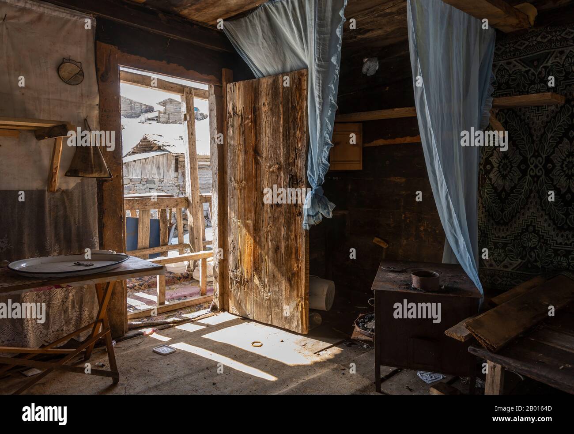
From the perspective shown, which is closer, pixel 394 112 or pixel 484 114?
pixel 484 114

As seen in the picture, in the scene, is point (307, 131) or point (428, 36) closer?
point (428, 36)

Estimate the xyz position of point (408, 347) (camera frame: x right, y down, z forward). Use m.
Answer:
(0.81, 0.88, 2.76)

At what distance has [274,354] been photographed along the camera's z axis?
139 inches

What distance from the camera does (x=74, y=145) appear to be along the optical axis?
11.3 feet

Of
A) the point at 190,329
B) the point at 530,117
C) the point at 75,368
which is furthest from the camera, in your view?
the point at 190,329

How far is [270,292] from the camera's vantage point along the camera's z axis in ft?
13.5

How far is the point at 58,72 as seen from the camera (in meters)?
3.35

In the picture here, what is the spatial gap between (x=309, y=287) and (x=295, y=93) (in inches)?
76.1

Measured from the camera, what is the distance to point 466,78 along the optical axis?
121 inches

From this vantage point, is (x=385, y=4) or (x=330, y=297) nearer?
(x=385, y=4)

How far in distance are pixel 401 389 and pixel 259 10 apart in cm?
345

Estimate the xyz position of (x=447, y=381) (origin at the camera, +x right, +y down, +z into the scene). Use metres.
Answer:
(1.18, 1.20, 3.01)

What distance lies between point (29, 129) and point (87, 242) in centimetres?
102

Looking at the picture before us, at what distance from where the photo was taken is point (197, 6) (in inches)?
150

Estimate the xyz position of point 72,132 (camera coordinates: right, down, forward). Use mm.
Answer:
(-1767, -699, 3389)

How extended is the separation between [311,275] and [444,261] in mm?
1599

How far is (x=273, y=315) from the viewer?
13.5 feet

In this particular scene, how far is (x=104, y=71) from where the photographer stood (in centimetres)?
363

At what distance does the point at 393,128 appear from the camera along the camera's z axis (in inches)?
180

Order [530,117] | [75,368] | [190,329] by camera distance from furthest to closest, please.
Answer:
[190,329], [530,117], [75,368]

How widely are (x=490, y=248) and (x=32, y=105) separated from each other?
4015 mm
